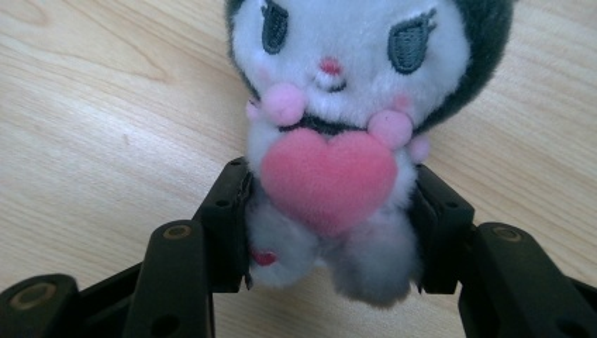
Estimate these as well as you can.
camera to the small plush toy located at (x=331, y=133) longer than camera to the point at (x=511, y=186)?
no
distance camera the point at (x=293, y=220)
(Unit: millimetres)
81 millimetres
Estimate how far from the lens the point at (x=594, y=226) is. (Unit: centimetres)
13.2 centimetres
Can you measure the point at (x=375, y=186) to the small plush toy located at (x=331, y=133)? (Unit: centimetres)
1.7 centimetres
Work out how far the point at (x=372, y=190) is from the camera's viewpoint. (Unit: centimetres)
7.5 centimetres
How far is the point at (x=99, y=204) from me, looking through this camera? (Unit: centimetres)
12.6 centimetres
